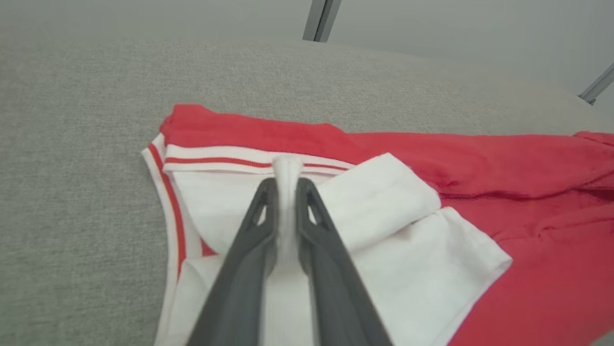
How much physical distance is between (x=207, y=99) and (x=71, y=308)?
6.11 inches

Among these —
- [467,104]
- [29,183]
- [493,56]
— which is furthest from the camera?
[493,56]

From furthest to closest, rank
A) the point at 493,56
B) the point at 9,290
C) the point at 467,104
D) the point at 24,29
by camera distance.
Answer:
the point at 493,56 → the point at 467,104 → the point at 24,29 → the point at 9,290

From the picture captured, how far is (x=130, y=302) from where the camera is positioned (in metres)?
0.12

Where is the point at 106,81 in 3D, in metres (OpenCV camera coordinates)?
(-0.148, -0.067, 0.206)

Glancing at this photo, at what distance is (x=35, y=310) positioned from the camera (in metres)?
0.11

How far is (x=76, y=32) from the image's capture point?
0.804ft

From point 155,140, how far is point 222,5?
0.50 m

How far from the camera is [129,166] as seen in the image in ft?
0.53

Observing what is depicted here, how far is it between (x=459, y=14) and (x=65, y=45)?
792mm

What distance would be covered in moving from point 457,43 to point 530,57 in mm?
283

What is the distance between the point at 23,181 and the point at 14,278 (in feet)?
0.17

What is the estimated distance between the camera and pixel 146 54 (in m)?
0.24

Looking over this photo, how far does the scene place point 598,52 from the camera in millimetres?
908

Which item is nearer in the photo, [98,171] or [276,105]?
[98,171]

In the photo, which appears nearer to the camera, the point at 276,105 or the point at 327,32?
the point at 276,105

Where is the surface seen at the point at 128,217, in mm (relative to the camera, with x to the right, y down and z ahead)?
(-90, 23, 143)

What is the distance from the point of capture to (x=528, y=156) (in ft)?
0.81

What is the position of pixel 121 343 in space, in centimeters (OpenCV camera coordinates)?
(-7.4, 6.8, 11.2)

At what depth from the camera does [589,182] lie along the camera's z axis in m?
0.25

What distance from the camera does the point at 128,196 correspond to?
0.15 metres

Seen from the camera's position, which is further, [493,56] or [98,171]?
[493,56]

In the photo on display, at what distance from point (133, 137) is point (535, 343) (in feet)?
0.85
